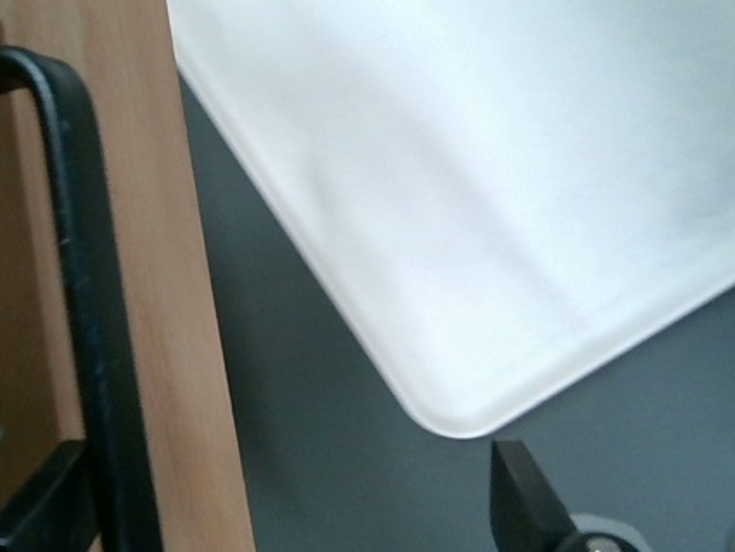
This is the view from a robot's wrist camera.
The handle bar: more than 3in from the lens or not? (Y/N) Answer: Y
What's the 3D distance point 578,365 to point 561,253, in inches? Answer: 2.4in
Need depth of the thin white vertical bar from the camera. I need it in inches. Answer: No thin white vertical bar in view, so I can't say.
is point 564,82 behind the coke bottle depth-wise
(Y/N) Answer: I don't see the coke bottle anywhere in the frame.
